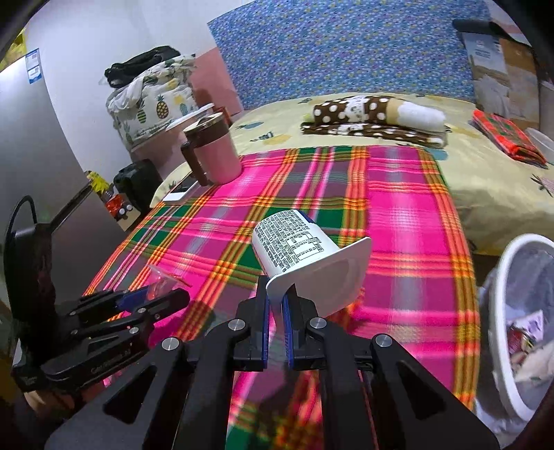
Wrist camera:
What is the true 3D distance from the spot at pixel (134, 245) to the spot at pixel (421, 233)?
46.0 cm

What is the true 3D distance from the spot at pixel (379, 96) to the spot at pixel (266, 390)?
75.6 cm

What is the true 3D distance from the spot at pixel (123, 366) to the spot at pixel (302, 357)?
10.6 cm

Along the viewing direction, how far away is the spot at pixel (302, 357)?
6.2 cm

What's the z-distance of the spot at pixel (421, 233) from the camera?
19.4 cm

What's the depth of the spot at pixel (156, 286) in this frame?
16.4 cm

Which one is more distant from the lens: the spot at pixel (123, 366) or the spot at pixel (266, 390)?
the spot at pixel (266, 390)

